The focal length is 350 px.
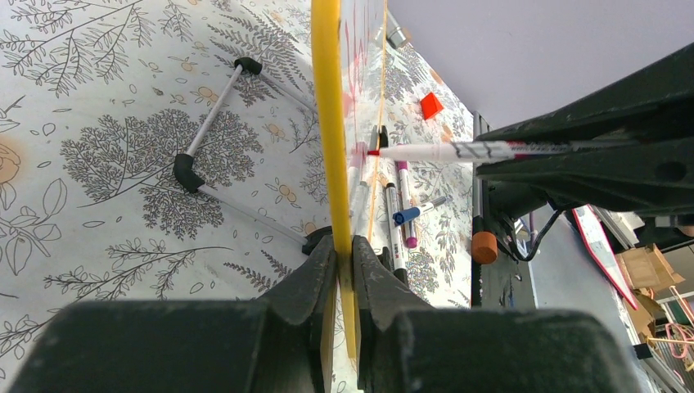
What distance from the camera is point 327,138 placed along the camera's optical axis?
0.281 ft

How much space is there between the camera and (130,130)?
210mm

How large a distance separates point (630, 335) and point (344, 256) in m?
0.904

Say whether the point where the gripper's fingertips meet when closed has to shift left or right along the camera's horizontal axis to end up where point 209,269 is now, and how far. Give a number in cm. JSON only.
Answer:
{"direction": "left", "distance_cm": 7.8}

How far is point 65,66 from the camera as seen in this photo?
0.202 m

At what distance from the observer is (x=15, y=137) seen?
0.552ft

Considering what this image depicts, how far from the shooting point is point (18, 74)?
7.22 inches

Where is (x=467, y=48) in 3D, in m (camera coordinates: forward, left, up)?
(0.727, -0.248, 0.315)

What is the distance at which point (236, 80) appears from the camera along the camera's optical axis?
0.976ft

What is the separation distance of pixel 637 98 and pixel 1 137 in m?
0.277

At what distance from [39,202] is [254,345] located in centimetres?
18.8

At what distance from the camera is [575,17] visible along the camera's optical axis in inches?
25.65

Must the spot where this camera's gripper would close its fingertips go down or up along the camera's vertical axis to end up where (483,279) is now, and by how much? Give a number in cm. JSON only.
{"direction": "down", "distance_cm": 7.6}

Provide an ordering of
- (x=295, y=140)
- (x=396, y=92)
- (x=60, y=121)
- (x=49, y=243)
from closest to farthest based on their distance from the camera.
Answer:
(x=49, y=243), (x=60, y=121), (x=295, y=140), (x=396, y=92)

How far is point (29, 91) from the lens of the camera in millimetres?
183

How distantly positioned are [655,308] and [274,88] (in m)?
4.118

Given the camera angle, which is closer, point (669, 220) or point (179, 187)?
point (669, 220)

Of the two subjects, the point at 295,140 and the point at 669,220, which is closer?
the point at 669,220

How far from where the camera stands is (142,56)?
243 mm

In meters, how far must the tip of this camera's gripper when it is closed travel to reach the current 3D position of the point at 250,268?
0.095

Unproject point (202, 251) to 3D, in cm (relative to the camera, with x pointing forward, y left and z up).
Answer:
(20.4, 8.5, -3.0)

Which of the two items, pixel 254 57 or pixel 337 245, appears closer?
pixel 337 245

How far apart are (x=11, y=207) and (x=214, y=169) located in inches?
4.10

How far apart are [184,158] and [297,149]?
106 millimetres

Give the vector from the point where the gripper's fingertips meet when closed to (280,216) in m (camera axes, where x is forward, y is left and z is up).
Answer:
(0.107, 0.048, 0.007)

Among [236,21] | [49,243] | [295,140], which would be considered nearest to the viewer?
[49,243]

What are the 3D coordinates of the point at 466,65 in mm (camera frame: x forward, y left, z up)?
(748, -253, 287)
